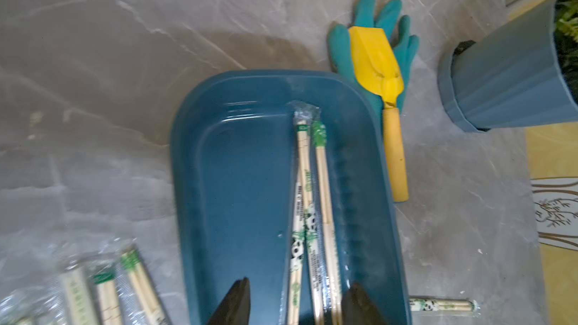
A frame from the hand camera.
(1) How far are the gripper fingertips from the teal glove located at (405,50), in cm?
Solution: Around 30.3cm to the teal glove located at (405,50).
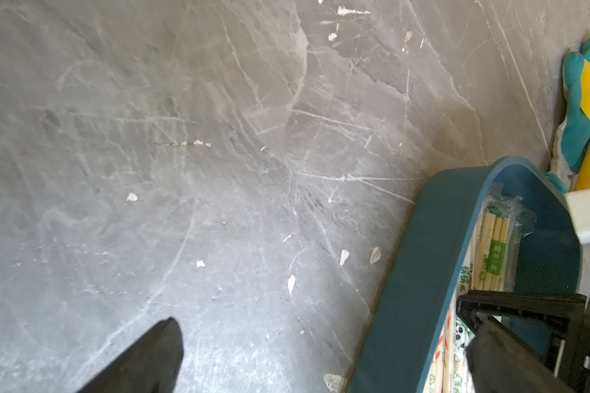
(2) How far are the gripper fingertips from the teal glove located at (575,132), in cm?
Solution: Around 42.4cm to the teal glove located at (575,132).
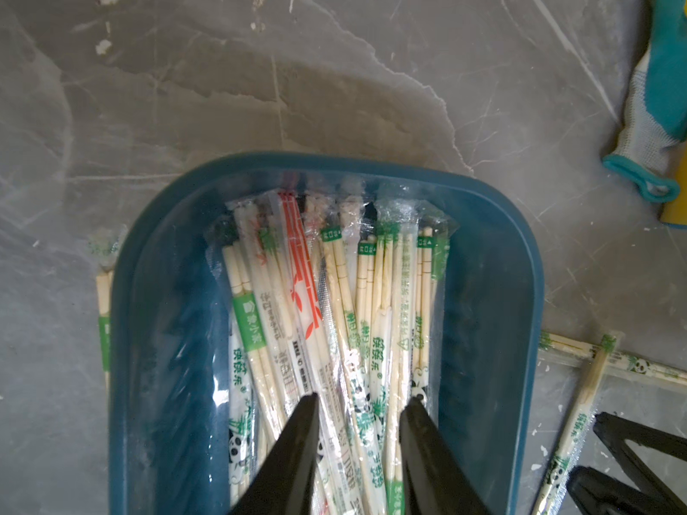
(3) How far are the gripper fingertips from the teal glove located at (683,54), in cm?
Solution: Around 30.0cm to the teal glove located at (683,54).
